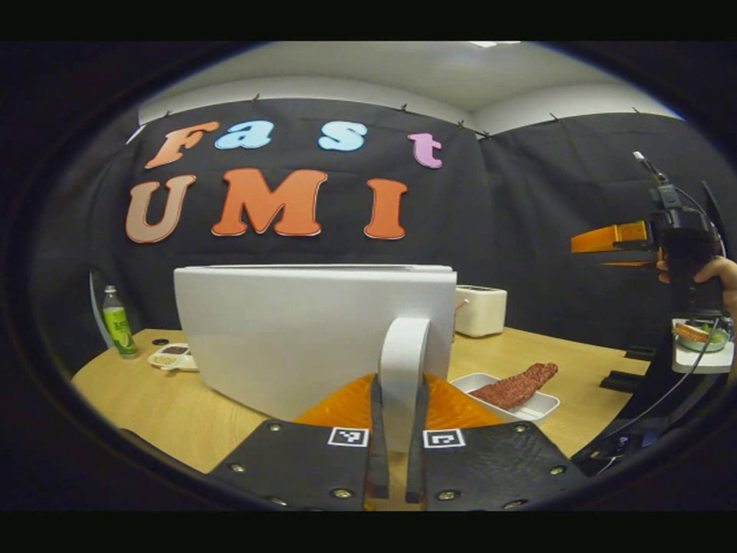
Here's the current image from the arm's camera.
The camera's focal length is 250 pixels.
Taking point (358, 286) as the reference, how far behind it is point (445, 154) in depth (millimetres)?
836mm.

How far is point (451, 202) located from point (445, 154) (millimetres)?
Close to 287mm.

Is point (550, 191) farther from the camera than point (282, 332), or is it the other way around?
It's point (550, 191).

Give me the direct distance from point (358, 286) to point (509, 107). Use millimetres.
They're about 1995mm apart.

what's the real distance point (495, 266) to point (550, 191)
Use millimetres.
Just about 514mm.

